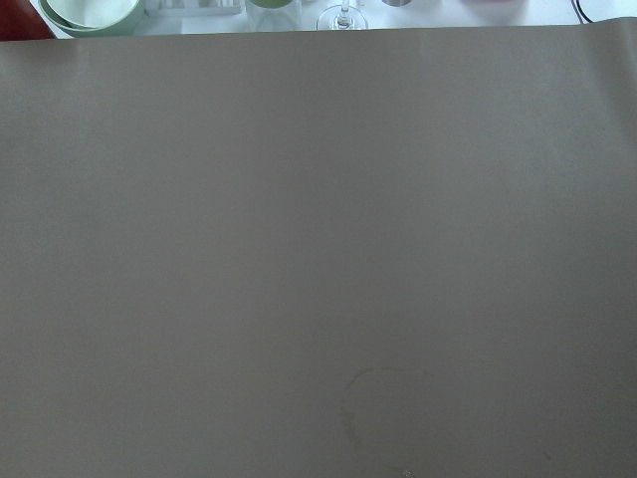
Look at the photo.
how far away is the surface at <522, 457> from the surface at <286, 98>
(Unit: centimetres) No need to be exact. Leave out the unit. 42
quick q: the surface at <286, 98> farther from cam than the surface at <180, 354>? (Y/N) Y
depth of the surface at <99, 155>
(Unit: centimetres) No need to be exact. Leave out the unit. 47
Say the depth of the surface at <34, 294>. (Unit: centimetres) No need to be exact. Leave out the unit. 43
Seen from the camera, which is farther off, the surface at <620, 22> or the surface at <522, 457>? surface at <620, 22>
